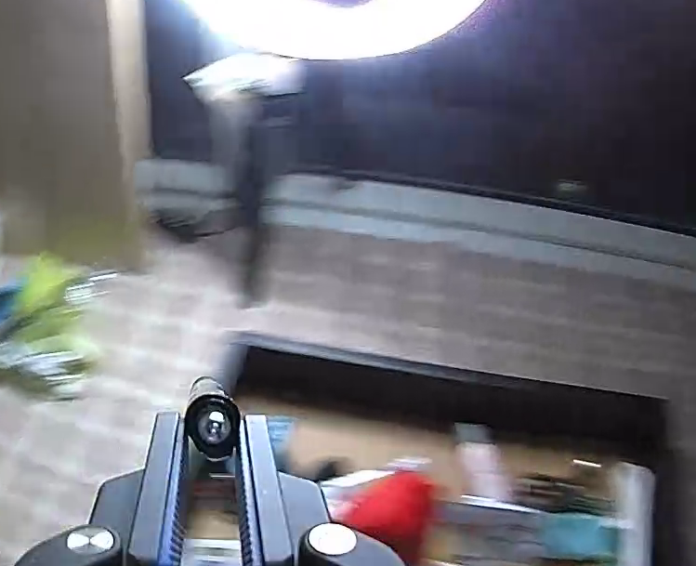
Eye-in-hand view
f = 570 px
Prompt: distance the black rectangular container near [452, 383] and pixel [225, 78]
Response: About 0.285 metres, straight-line.

Prompt: Determine whether the black rectangular container near [452, 383] or pixel [245, 304] is closer to the camera.
Response: Going with the black rectangular container near [452, 383].

Prompt: How far is pixel [580, 278] located from pixel [77, 298]?
Response: About 0.475 metres apart.

Prompt: Is the camera more than 0.66 metres away from pixel [11, 204]?
Response: No.

